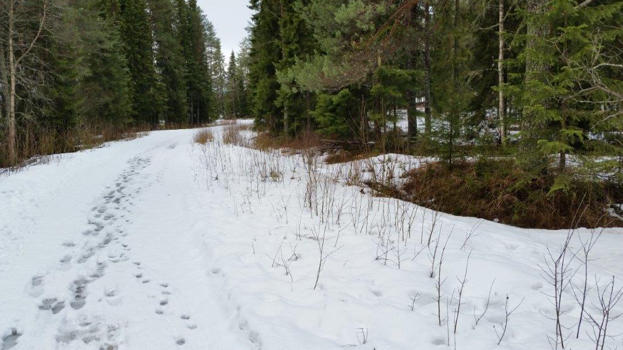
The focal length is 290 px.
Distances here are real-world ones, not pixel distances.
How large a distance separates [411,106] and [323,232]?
763cm

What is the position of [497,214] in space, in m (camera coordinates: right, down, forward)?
(3.53, 0.76, 5.57)

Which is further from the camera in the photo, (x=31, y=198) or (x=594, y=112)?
(x=31, y=198)

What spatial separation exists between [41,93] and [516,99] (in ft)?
48.2

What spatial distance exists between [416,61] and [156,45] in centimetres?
2724

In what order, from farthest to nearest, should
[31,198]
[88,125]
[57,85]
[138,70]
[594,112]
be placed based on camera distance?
1. [138,70]
2. [88,125]
3. [57,85]
4. [31,198]
5. [594,112]

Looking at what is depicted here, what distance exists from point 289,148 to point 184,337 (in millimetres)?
10279

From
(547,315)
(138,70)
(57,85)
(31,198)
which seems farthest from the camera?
(138,70)

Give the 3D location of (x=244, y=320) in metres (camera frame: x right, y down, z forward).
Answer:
(-0.55, 1.18, 2.39)

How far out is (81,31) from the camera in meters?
15.4

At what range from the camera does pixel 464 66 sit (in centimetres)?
1166

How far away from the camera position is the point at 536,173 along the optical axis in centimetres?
524

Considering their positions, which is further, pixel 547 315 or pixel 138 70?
pixel 138 70

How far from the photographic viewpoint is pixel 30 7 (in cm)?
1051

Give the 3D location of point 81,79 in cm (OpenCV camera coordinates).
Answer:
(-1360, -565, 1750)

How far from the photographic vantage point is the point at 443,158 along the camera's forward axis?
6650mm

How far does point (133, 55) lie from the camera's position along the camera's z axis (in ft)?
81.2

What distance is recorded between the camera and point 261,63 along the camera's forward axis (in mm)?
14770

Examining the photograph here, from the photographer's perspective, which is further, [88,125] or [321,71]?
[88,125]

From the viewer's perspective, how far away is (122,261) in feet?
11.2

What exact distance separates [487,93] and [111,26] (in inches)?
942

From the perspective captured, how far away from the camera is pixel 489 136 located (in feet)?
20.0

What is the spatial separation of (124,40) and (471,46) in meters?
25.4
